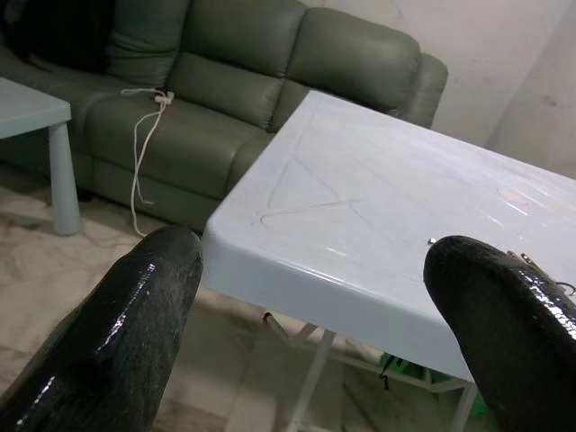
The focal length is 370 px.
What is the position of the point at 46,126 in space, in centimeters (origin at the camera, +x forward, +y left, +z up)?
(94.3, 64.4, 23.2)

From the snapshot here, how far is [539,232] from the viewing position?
18.56 inches

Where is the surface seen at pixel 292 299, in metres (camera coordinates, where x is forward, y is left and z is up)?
(0.239, 0.000, -0.055)

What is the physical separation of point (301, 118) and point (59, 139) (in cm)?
78.7

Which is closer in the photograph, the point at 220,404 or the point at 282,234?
the point at 282,234

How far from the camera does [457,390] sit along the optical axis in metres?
1.08

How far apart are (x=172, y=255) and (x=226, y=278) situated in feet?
0.53

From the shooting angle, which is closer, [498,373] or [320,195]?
[498,373]

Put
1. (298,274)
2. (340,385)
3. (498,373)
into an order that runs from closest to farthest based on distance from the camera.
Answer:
(498,373)
(298,274)
(340,385)

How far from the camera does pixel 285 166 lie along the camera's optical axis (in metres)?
0.40

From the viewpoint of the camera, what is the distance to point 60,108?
38.17 inches

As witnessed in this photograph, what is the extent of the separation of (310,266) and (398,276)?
0.231 feet

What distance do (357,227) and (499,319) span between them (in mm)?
252

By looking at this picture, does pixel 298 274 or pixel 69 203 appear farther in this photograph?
pixel 69 203

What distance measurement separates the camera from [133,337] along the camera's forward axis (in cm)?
6.1

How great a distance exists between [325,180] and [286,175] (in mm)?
49

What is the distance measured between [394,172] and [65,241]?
1.09 metres

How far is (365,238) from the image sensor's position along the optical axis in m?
0.31

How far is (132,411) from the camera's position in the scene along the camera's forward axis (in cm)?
6.3

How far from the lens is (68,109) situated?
100.0 centimetres

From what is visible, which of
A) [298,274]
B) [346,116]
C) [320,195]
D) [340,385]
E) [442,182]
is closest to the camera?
[298,274]

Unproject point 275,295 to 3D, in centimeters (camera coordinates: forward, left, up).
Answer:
(23.9, 1.1, -5.3)

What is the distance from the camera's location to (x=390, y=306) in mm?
234
